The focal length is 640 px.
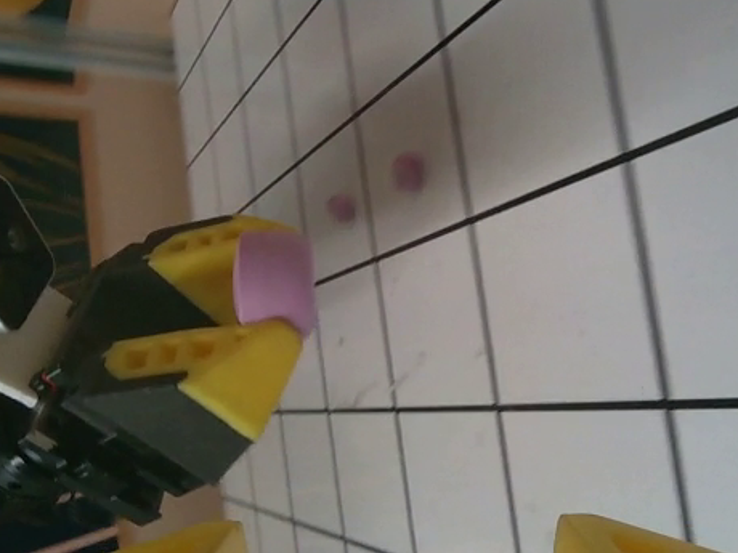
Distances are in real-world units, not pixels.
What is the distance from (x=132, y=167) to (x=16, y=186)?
0.138 metres

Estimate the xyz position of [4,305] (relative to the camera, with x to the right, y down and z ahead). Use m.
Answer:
(-0.117, 0.009, 0.205)

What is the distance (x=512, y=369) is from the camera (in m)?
0.315

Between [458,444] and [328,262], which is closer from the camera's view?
[458,444]

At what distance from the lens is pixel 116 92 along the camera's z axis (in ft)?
2.818

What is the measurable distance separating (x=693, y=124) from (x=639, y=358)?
92 mm

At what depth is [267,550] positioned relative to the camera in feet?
2.060

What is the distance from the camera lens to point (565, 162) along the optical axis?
0.282 m

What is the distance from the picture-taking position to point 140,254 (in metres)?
0.262

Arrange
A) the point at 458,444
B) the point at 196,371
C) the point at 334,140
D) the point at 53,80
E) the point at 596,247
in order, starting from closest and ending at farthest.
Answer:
1. the point at 196,371
2. the point at 596,247
3. the point at 458,444
4. the point at 334,140
5. the point at 53,80

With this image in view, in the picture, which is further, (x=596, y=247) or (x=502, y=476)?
(x=502, y=476)

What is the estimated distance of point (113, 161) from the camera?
0.836 metres

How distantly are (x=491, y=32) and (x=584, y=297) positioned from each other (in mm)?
142

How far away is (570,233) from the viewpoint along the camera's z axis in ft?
0.923

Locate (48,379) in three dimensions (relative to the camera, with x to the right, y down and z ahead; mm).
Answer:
(-113, 37, 225)

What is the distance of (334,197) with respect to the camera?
0.451 meters

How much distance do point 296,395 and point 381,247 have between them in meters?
0.191

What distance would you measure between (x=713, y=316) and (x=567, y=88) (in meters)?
0.118

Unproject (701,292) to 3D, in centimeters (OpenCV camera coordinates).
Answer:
(12.2, 0.6, 22.9)

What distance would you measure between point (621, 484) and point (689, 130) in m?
0.145

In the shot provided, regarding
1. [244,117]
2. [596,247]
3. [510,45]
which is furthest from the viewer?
[244,117]

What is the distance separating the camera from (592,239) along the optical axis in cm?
27.1

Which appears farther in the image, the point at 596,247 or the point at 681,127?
the point at 596,247
